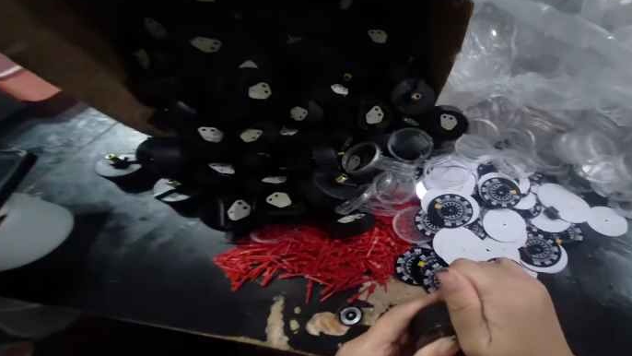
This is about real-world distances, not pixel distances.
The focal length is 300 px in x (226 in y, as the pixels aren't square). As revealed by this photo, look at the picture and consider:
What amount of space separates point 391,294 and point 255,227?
0.500ft

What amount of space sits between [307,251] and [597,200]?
320 mm

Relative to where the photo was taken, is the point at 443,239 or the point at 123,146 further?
the point at 123,146

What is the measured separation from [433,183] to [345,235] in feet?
0.38

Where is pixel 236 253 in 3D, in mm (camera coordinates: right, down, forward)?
(-68, 95, 313)

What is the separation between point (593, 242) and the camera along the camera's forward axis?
0.23m

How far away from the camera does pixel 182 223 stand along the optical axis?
1.165ft

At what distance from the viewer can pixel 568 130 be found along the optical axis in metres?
0.27

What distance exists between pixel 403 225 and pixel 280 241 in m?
0.12

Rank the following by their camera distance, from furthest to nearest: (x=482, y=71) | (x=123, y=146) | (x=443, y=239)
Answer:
(x=123, y=146) → (x=482, y=71) → (x=443, y=239)

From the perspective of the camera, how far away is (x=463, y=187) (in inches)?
11.12

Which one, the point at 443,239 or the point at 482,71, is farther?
the point at 482,71

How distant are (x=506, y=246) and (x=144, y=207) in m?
0.37

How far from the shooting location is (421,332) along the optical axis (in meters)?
0.19

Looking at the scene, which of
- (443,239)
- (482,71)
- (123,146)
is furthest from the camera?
(123,146)

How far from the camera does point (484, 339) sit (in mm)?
139

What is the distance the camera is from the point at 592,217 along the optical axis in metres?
0.24

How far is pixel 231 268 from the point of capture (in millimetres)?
307

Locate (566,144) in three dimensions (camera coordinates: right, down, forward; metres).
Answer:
(0.258, -0.051, 0.251)

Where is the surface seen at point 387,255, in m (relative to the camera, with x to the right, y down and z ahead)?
(0.064, 0.097, 0.267)

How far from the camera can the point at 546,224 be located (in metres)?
0.25

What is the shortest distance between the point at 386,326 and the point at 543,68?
424mm
